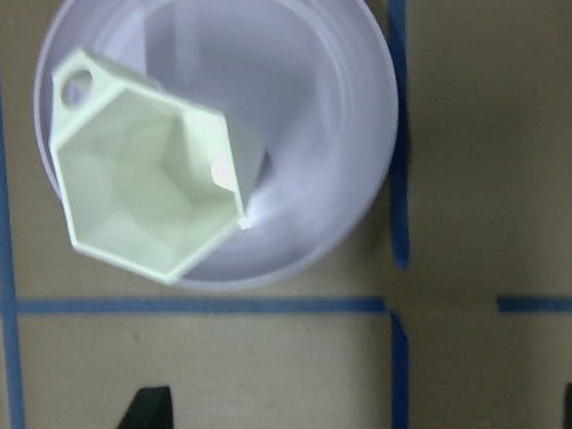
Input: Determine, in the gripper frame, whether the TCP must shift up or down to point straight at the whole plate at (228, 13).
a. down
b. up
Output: b. up
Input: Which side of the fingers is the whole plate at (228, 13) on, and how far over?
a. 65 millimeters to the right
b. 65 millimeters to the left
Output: b. 65 millimeters to the left
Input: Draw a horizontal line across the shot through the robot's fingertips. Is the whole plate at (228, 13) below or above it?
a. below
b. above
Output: b. above
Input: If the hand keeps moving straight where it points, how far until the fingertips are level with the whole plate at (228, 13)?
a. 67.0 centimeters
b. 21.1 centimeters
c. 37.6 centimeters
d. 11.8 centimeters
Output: b. 21.1 centimeters
